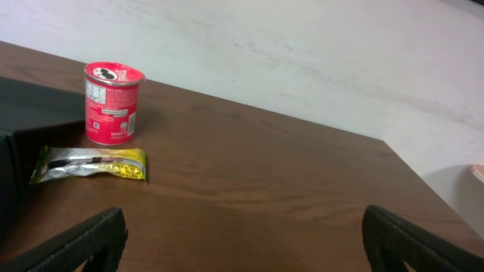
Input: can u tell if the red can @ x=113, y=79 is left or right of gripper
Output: Left.
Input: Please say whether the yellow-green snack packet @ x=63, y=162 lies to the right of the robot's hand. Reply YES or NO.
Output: NO.
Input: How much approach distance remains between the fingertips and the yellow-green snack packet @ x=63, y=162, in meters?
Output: 0.169 m.
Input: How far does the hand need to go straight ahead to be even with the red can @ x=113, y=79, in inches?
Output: 9.7 in.
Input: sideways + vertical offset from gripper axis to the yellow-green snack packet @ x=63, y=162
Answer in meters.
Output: Left: 0.205 m, down: 0.075 m.
